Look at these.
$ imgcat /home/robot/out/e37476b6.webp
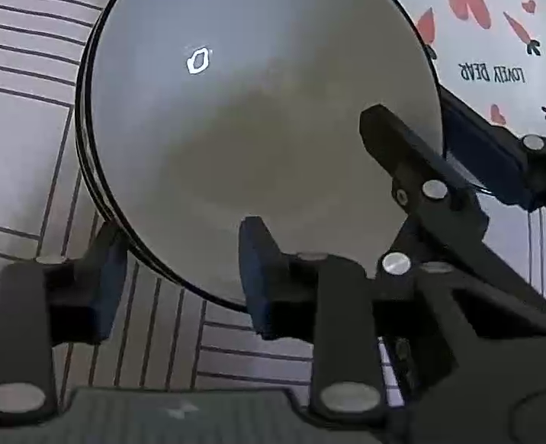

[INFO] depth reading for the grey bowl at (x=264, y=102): 17 centimetres
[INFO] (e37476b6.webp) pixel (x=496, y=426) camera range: 6 centimetres
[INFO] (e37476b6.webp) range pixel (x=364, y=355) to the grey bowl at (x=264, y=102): 11 centimetres
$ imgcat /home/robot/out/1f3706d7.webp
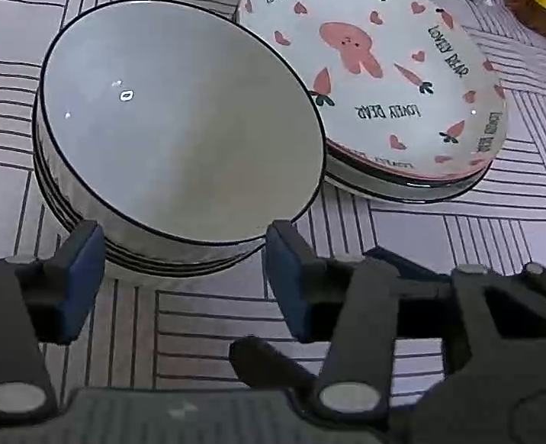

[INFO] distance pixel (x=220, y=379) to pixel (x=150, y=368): 3 centimetres
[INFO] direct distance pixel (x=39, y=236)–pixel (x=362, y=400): 24 centimetres
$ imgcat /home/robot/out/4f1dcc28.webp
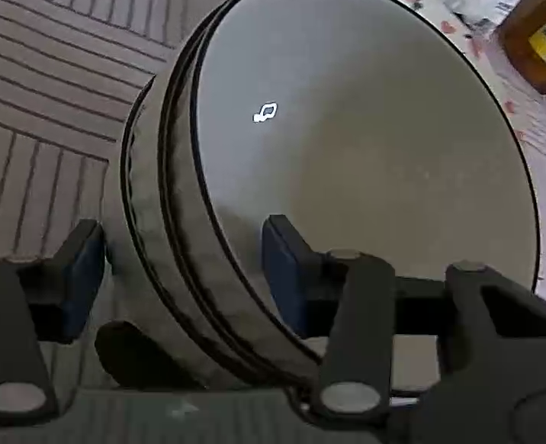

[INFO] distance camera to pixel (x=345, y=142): 20 centimetres
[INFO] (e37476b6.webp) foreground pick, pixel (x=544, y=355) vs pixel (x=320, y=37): pixel (x=544, y=355)
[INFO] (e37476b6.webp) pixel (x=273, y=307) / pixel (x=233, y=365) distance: 14 centimetres
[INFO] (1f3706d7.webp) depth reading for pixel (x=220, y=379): 27 centimetres
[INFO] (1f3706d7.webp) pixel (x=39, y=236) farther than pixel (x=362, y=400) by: 20 centimetres
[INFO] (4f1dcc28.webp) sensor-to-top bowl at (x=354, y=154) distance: 20 centimetres
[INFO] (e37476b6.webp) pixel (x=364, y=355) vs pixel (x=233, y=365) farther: pixel (x=233, y=365)
